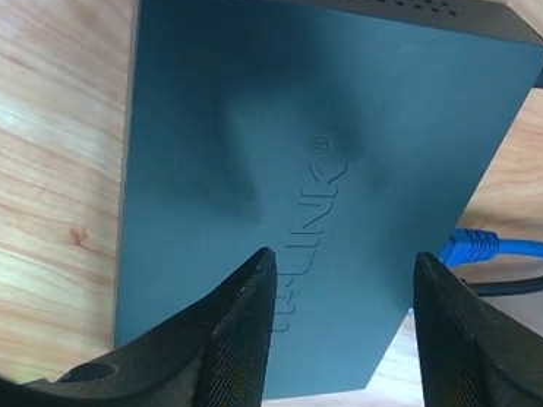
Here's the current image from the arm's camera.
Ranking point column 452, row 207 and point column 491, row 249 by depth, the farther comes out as point column 491, row 249.
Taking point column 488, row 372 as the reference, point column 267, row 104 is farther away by 6 cm.
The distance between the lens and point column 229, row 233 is 16 cm.
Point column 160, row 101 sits 13 cm from the camera.
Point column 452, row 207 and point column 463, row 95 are 4 cm apart.
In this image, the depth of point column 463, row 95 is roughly 14 cm.
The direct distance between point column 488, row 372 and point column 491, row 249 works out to 14 cm.
